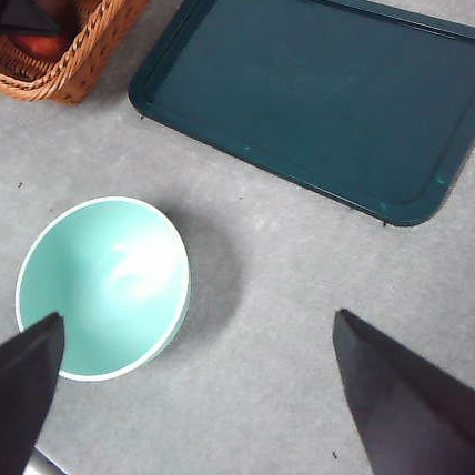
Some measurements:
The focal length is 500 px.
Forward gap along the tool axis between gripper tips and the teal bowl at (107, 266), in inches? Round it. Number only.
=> 9
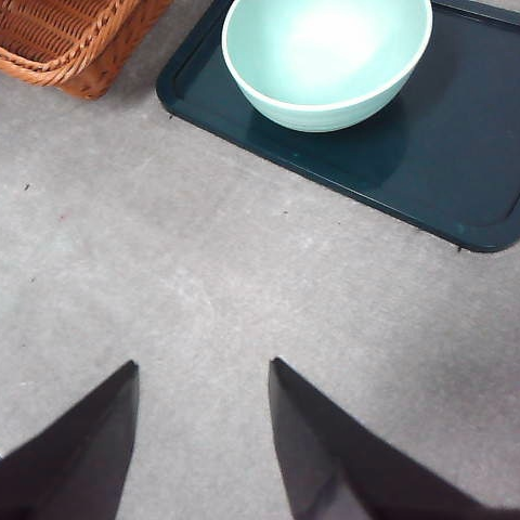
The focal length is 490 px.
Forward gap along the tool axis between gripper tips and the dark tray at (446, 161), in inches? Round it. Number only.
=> 8
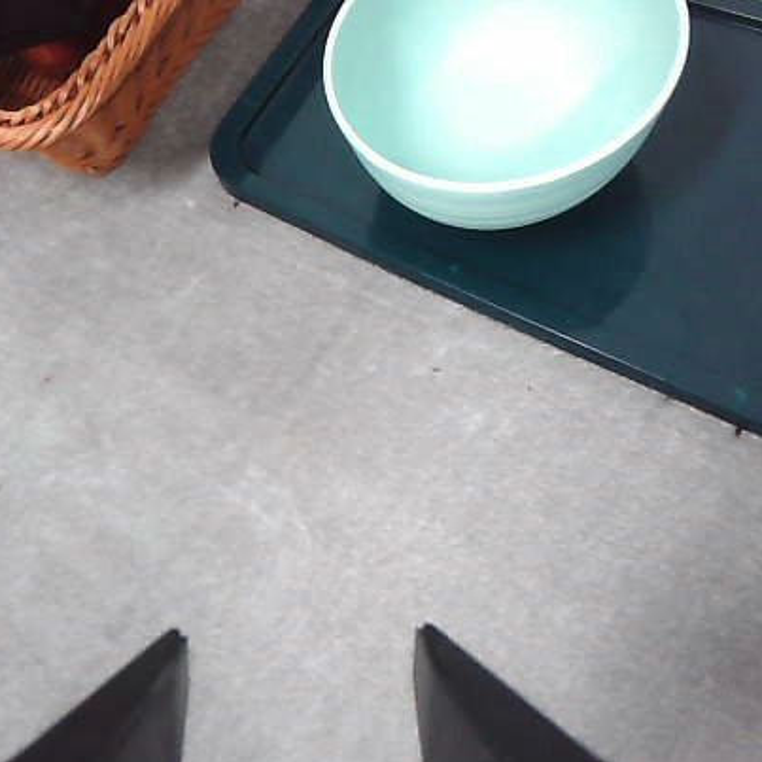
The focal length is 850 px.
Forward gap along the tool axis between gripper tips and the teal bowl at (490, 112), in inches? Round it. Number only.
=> 10
